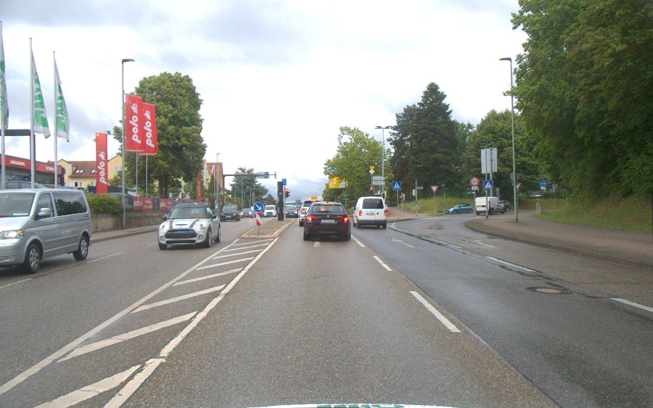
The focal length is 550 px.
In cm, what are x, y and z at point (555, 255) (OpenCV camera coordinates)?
(641, 150, 1576)

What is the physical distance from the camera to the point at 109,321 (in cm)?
725

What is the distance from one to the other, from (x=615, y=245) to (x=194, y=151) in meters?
58.9

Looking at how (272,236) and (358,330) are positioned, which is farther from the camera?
(272,236)

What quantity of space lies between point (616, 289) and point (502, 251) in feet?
25.2

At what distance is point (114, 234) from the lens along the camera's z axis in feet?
98.8

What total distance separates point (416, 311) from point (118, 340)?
3891 mm

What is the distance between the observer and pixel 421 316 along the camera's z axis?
739 centimetres

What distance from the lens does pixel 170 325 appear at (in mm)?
6829

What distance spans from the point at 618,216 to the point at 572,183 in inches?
308

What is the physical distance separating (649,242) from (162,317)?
1615 centimetres

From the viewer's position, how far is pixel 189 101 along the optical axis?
234 feet

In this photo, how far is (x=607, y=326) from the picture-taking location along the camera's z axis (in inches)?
269

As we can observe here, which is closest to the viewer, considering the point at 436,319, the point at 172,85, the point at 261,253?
the point at 436,319

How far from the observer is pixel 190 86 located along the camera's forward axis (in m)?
71.0

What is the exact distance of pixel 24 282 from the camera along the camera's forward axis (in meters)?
11.6

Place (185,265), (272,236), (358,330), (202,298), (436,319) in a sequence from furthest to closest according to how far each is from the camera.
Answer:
1. (272,236)
2. (185,265)
3. (202,298)
4. (436,319)
5. (358,330)

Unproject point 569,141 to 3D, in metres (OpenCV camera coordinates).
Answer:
(15.27, -3.62, 35.34)

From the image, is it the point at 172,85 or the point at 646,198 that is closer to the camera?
the point at 646,198

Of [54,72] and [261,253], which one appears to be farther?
[54,72]

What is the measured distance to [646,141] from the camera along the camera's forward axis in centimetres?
2876

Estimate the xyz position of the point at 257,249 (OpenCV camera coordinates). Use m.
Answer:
(-2.37, 1.48, 17.57)

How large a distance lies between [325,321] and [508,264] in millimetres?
7863
